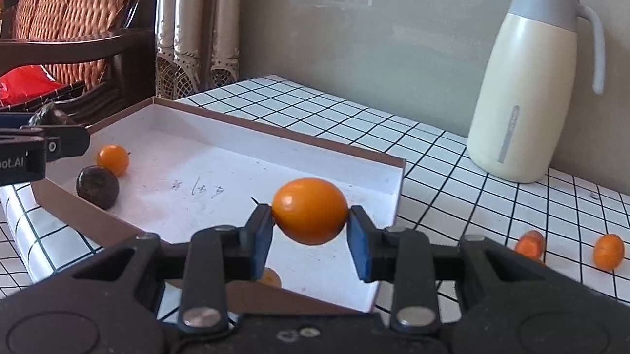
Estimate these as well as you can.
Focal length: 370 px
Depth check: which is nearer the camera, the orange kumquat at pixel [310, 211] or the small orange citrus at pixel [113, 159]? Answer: The nearer one is the orange kumquat.
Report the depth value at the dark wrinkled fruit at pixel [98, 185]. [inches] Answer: It's 11.7 in away.
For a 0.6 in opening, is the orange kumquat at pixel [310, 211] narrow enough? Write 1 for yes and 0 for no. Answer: 0
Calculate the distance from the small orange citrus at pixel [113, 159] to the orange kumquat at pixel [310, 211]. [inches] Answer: I get 11.7 in.
